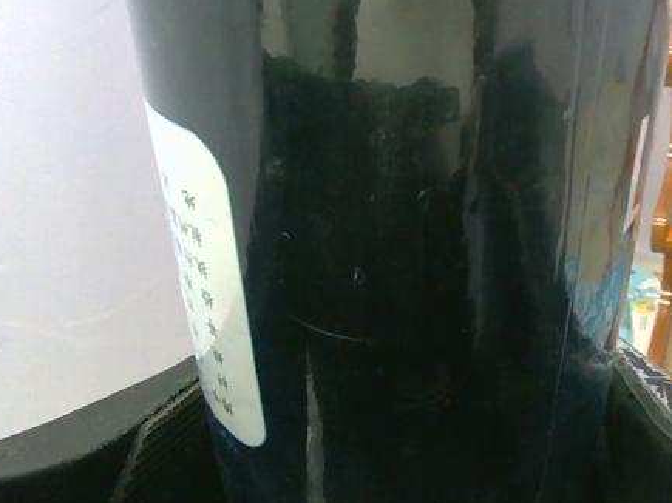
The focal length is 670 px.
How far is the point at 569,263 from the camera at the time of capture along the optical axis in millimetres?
70

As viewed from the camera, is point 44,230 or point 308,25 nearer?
point 308,25

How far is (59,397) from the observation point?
36.3 cm

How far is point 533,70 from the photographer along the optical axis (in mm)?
58

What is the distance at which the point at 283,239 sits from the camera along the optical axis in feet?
0.23

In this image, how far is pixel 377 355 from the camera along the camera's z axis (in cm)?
7.3

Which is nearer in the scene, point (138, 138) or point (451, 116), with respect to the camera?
point (451, 116)

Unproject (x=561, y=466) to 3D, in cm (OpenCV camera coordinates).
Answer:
(3.1, 3.0, 8.8)

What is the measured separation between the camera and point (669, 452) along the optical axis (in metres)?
0.09

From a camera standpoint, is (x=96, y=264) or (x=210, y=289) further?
(x=96, y=264)

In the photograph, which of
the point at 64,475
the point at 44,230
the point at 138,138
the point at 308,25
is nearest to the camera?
the point at 308,25

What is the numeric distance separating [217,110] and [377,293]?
0.078 ft

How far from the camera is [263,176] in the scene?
67 millimetres

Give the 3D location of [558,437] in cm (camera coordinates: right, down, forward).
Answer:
(2.9, 2.5, 8.4)

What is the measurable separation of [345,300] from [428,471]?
0.084 ft

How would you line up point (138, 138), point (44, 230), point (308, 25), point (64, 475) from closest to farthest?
point (308, 25), point (64, 475), point (44, 230), point (138, 138)

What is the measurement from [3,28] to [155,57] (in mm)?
284

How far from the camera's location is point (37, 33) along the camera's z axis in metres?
0.33

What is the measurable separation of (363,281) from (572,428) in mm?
39

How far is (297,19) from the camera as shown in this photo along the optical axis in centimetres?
5.7

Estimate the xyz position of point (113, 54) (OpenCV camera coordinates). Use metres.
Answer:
(-0.109, -0.099, 0.357)

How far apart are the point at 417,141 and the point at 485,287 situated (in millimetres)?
18
